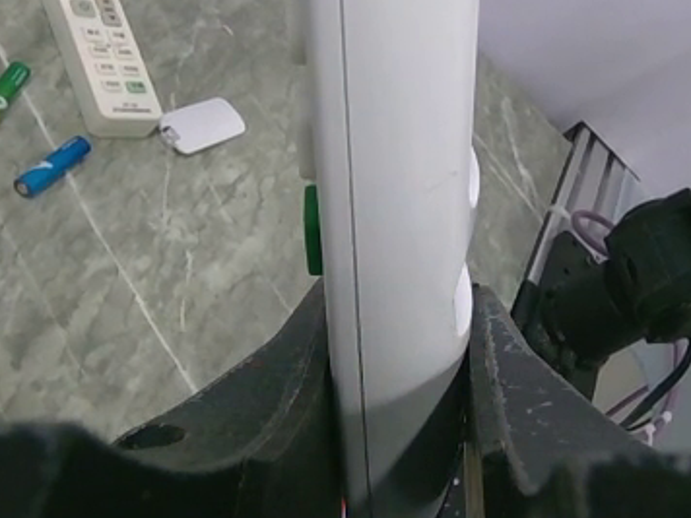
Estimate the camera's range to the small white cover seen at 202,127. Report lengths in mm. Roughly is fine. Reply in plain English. I'd estimate 455mm.
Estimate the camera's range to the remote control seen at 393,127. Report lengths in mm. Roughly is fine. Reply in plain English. I'd estimate 78mm.
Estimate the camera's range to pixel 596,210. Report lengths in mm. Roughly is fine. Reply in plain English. I'd estimate 705mm.
